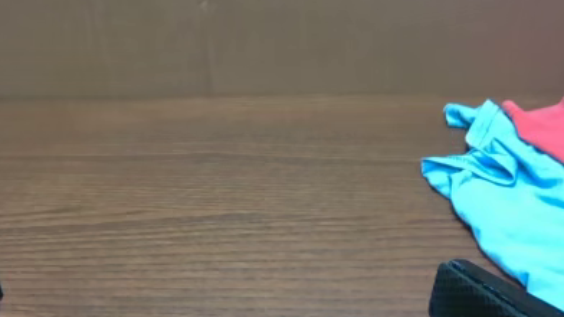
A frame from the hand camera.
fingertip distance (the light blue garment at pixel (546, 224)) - 363 millimeters.
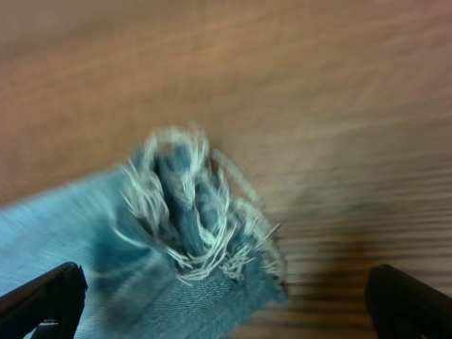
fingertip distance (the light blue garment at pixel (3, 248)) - 131 millimeters.
